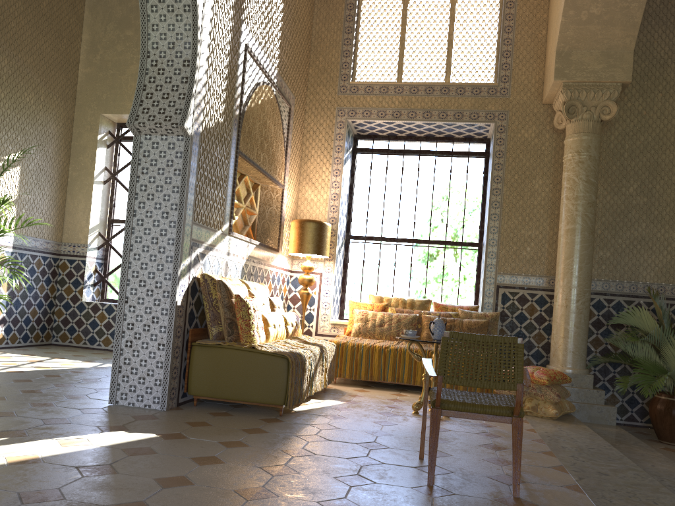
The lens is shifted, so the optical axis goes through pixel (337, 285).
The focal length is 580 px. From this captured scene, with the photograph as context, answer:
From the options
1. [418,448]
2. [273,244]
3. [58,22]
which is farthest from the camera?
[58,22]

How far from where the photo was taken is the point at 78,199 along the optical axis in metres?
12.4

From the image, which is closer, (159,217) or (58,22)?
(159,217)

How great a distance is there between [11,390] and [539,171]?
29.9ft

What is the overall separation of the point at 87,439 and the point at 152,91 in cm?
389

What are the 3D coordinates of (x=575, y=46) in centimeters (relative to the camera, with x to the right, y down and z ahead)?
(392, -394, 962)

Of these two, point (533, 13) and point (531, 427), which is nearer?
point (531, 427)

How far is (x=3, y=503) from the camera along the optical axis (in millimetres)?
3474

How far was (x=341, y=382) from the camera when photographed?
10.2 metres

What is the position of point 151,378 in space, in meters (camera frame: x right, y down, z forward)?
(-2.09, 1.04, 6.54)

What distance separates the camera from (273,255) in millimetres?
10160

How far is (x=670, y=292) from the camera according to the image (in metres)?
10.2

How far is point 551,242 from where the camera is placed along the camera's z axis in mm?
10647

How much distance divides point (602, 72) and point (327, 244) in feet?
17.7

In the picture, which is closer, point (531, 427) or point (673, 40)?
point (531, 427)

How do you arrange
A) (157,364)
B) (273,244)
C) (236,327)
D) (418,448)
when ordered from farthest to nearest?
(273,244)
(236,327)
(157,364)
(418,448)

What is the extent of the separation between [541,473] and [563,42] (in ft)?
24.5

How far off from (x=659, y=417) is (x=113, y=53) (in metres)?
12.4

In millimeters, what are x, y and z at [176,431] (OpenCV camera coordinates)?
(-1551, 1402, 5616)

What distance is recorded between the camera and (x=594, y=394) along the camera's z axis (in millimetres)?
9332

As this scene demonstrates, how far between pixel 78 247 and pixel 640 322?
10.8m

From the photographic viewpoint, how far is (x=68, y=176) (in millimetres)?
12441

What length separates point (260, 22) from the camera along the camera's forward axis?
8663 millimetres
